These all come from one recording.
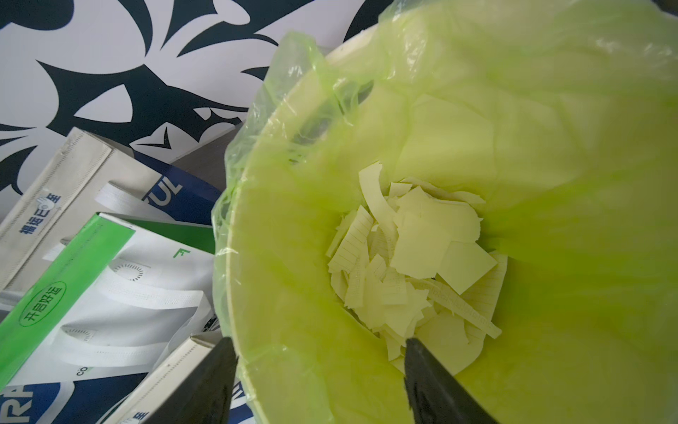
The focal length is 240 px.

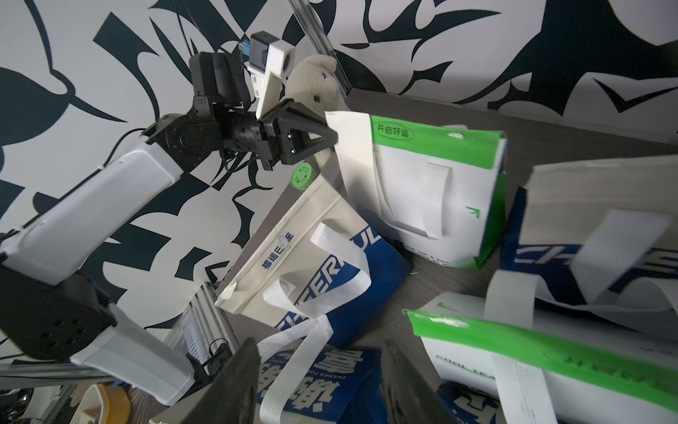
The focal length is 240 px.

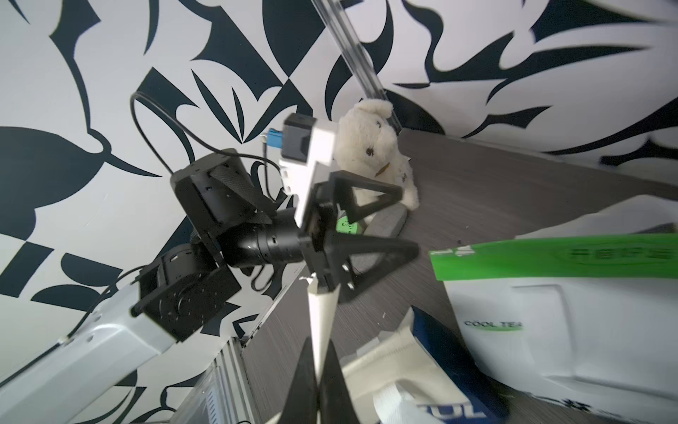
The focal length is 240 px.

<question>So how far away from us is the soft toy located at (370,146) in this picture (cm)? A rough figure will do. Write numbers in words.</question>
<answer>Forty centimetres</answer>
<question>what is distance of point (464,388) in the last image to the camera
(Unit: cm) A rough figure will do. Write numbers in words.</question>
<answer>Twenty-one centimetres</answer>
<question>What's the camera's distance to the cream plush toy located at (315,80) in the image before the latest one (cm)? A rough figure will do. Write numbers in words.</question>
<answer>Forty-seven centimetres</answer>
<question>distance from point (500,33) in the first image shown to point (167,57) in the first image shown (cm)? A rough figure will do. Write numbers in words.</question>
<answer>Forty-nine centimetres</answer>
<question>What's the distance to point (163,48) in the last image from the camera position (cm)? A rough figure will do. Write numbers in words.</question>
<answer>Thirty-eight centimetres</answer>
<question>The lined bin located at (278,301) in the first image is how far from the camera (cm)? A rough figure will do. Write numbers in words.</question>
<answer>Sixteen centimetres</answer>
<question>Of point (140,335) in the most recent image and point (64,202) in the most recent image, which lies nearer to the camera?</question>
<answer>Point (140,335) in the most recent image</answer>
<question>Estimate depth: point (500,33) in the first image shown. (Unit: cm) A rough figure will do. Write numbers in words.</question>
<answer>Thirteen centimetres</answer>
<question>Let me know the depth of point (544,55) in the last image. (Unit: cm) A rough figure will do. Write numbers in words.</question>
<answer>Thirty-one centimetres</answer>
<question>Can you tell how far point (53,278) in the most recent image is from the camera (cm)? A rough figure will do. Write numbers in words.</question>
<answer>Forty-one centimetres</answer>
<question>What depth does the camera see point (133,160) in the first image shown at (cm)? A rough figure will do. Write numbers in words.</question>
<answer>Twenty-nine centimetres</answer>
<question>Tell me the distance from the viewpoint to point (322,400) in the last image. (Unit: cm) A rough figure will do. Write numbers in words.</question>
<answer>Six centimetres</answer>
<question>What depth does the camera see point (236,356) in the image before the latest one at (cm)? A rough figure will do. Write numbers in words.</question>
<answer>Eight centimetres</answer>
